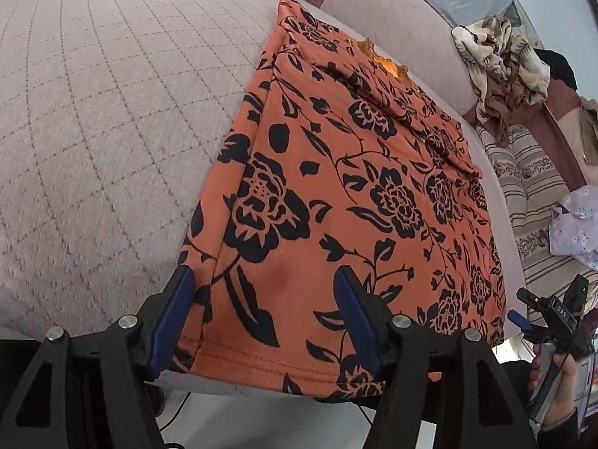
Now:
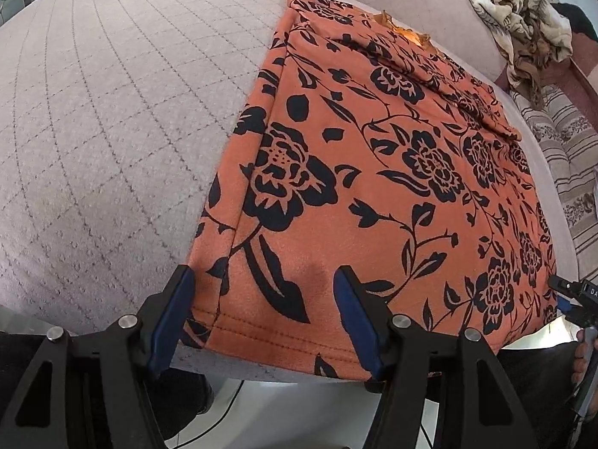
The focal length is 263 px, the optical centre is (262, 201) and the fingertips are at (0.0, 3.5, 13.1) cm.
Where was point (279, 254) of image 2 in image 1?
[255, 284]
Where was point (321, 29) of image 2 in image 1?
[308, 55]
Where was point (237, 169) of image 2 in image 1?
[220, 199]
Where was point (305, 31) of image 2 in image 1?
[293, 54]
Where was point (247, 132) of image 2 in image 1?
[231, 160]
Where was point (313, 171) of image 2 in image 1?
[289, 205]
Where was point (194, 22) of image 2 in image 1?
[184, 28]
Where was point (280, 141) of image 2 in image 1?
[261, 173]
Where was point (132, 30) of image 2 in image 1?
[121, 26]
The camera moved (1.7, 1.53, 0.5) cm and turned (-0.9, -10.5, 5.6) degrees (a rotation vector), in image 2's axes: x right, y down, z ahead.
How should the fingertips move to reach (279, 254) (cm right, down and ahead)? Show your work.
In image 1: (255, 284)
Lens distortion: small
Corrected for the turn = (255, 284) rotated by (0.9, 10.5, -5.6) degrees = (311, 279)
Disparity in x = 311 - 279 = 32 px
Pixels from centre = 311 - 262 = 49 px
Depth = (focal length × move right - pixels from centre × move ahead) / disparity = (263 × 1.7 - 49 × 0.5) / 32 = (447.1 - 24.5) / 32 = 422.6 / 32 = 13.2 cm
Right of the camera = (x - centre x) × depth / focal length = (279 - 262) × 13.2 / 263 = 0.9 cm
Down from the camera = (y - centre y) × depth / focal length = (254 - 201) × 13.2 / 263 = 2.7 cm
Offset = (right, down, depth) - fingertips = (0.9, 2.7, 13.2) - (0.0, 3.5, 13.1) = (0.9, -0.8, 0.1) cm
Would the fingertips close on that exact spot? yes
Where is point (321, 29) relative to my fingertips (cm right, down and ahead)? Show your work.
In image 1: (308, 55)
Lens distortion: too large to triangulate
Depth by eye ≈ 24.8 cm
Right of the camera ≈ 6.7 cm
Down from the camera ≈ -19.6 cm
Offset = (right, down, depth) - fingertips = (6.7, -19.6, 24.8) - (0.0, 3.5, 13.1) = (6.7, -23.1, 11.7) cm
Would the fingertips close on that exact spot? no
